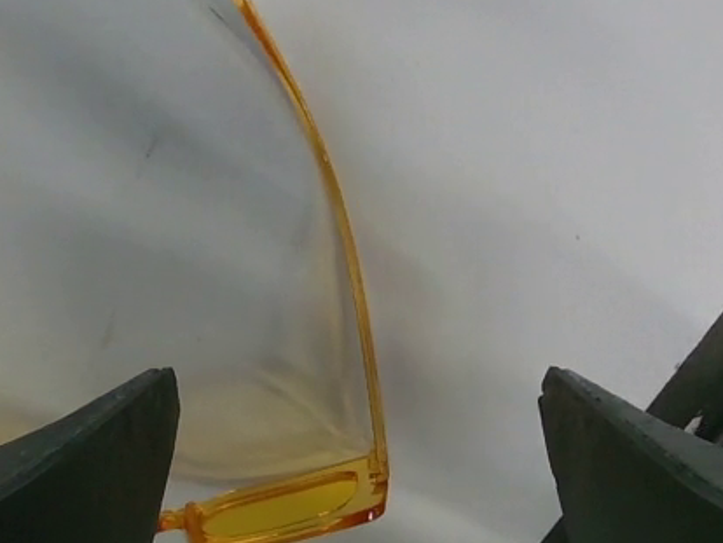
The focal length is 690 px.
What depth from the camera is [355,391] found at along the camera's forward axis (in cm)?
22.0

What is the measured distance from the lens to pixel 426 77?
0.193 m

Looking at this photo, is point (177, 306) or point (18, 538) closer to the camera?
point (18, 538)

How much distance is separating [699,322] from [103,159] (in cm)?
18.9

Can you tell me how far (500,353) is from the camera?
217 mm

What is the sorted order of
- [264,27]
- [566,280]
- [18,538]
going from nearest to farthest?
[18,538] < [264,27] < [566,280]

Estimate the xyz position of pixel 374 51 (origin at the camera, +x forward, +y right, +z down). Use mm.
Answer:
(191, 4, -60)

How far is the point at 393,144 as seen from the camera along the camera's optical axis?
0.198 metres

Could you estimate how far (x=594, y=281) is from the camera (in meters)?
0.210

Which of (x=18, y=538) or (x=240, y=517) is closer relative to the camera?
(x=18, y=538)

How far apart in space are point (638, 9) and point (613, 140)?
0.115 ft

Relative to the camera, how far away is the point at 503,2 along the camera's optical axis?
7.38 inches

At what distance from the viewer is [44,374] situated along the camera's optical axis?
21.9 centimetres

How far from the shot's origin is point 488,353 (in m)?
0.217

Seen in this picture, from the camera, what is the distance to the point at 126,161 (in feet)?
0.656

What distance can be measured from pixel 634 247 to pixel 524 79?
6.1cm

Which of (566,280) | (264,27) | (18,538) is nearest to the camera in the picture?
(18,538)

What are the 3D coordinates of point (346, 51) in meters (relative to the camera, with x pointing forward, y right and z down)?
(0.191, -0.004, -0.060)

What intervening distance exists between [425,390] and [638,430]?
119 millimetres

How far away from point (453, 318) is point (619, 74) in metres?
0.085

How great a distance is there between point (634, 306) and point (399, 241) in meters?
0.077

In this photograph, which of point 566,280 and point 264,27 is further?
point 566,280

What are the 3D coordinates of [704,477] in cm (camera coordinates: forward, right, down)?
(8.6, 4.4, 2.7)
